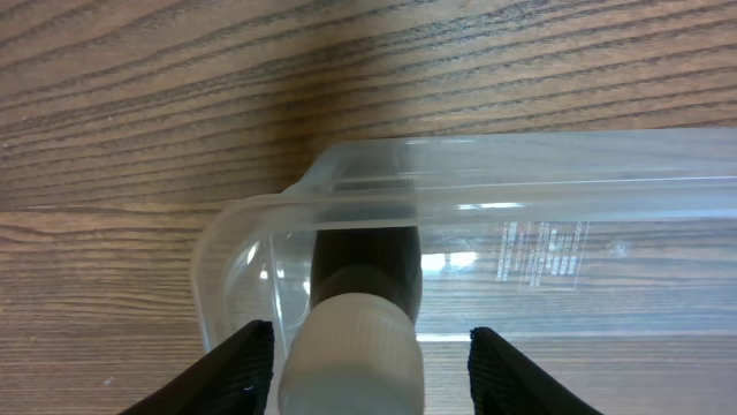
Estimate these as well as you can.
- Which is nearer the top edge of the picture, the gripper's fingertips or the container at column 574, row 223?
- The container at column 574, row 223 is nearer the top of the picture than the gripper's fingertips.
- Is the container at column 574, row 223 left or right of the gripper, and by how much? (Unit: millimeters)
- Looks like 100 millimeters to the right.
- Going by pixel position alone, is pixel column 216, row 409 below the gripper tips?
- Yes.
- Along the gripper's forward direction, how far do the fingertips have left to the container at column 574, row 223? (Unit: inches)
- Close to 3.5 inches.
